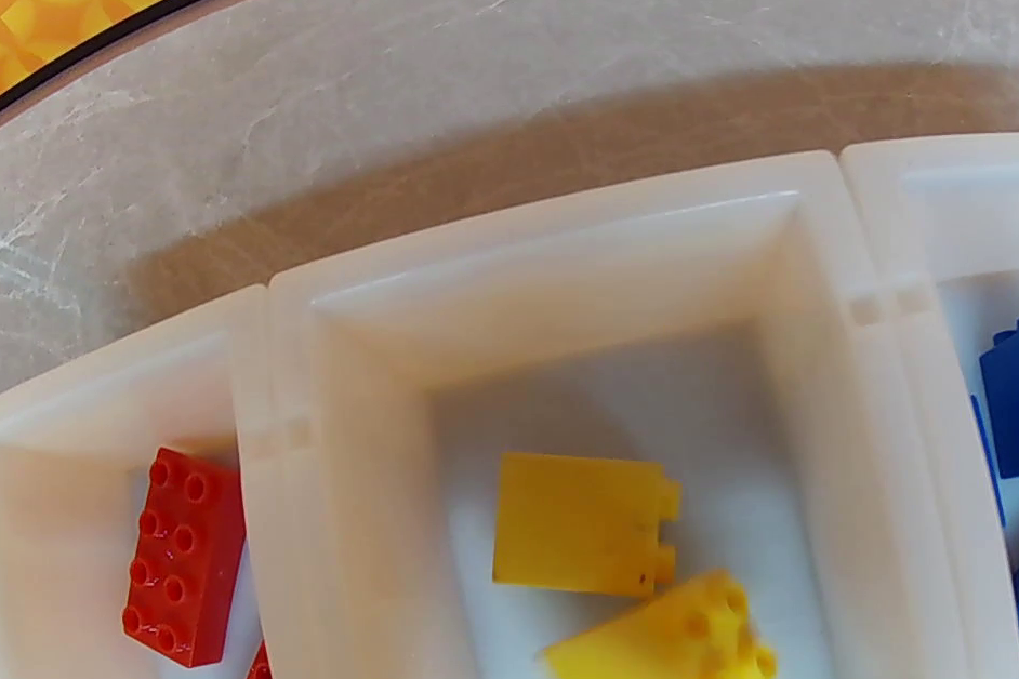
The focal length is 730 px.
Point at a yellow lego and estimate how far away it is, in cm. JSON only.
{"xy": [577, 519], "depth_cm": 17.0}
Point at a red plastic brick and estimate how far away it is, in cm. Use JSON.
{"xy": [183, 573], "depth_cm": 18.9}
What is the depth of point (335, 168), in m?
0.232
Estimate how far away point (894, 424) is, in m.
0.125
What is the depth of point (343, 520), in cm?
13.4
